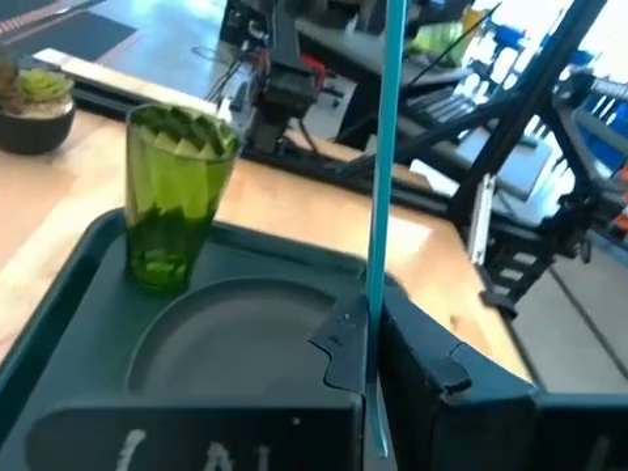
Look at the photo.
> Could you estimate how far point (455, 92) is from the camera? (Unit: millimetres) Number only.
1142
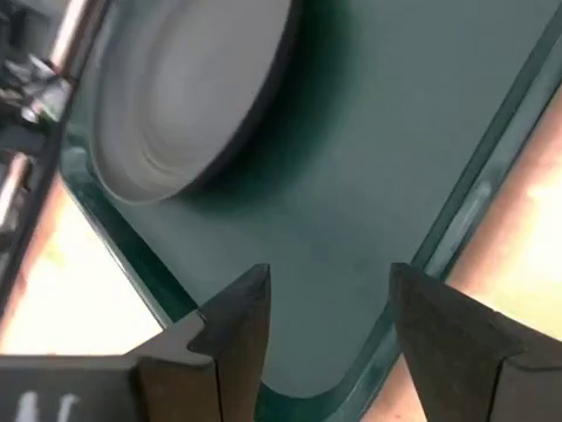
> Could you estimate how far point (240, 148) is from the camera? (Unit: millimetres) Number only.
245
